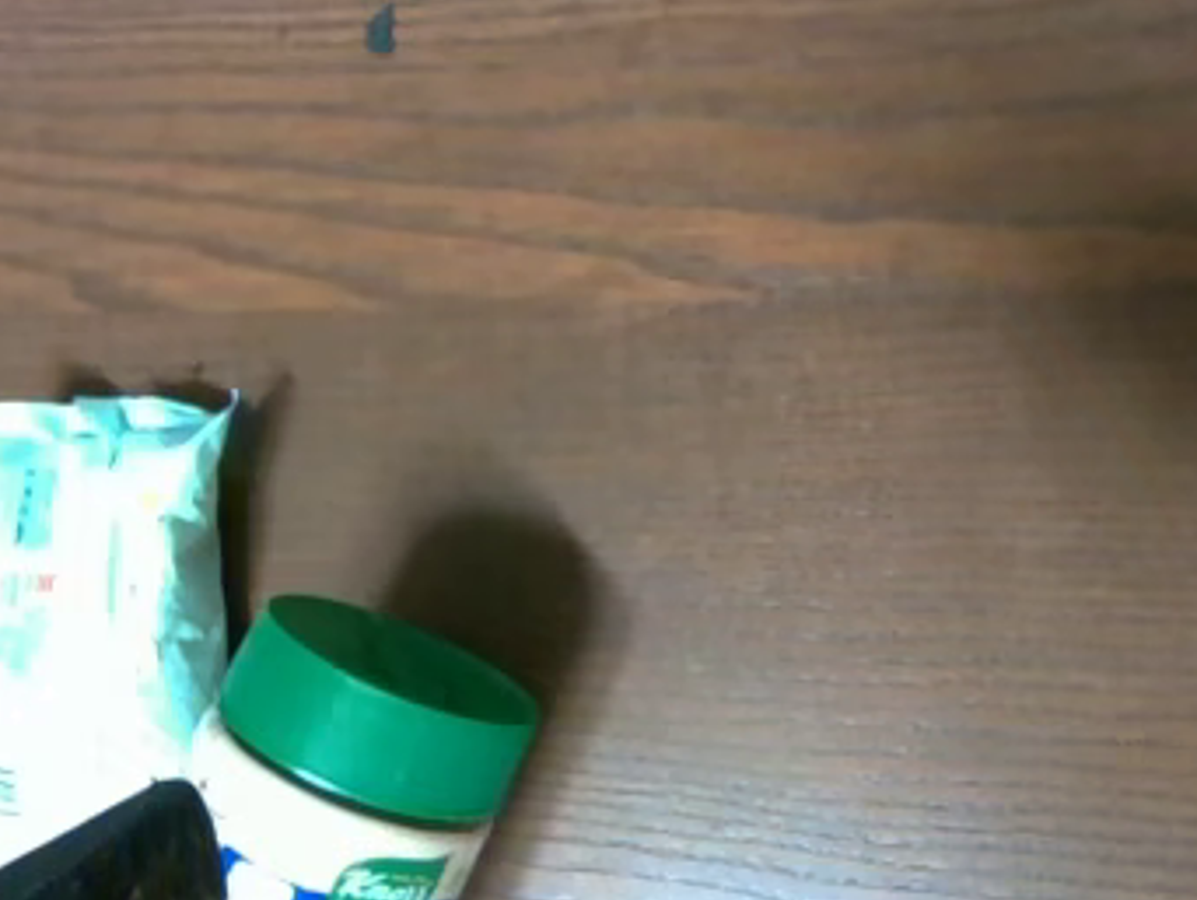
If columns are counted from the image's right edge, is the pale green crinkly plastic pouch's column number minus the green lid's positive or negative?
Positive.
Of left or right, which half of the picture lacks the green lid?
Right.
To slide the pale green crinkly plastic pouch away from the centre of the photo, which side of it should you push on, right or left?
Right.
